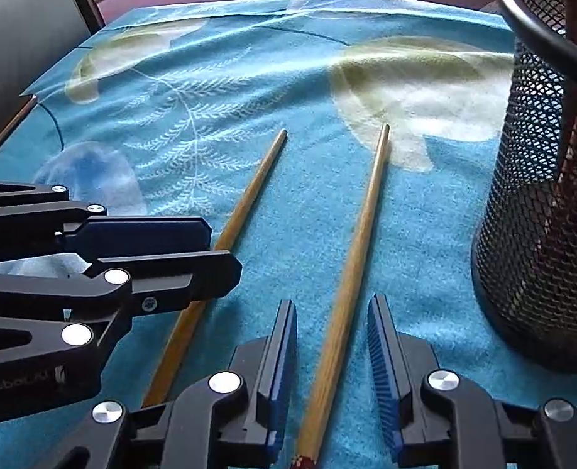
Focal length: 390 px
**Question:** Let me know the depth of the point at x=186, y=437. Use cm. Just the number.
**Answer:** 6.5

**Question:** Can you measure the point at x=253, y=344 to the point at x=54, y=366? Use cm. Just the number.
**Answer:** 5.3

**Question:** Estimate the true distance between the point at x=195, y=402 and the point at x=434, y=323. Use cm. Just the number.
**Answer:** 8.3

**Question:** How far away does the point at x=434, y=323 sit from the point where this was shot? Use cm. Just the number.
**Answer:** 12.1

**Question:** What distance is the point at x=238, y=61 from the camera at? Use cm. Just the number.
**Answer:** 25.4

**Question:** In this picture, how far from the camera is the point at x=253, y=344? Use cm. Just the number.
**Answer:** 10.2

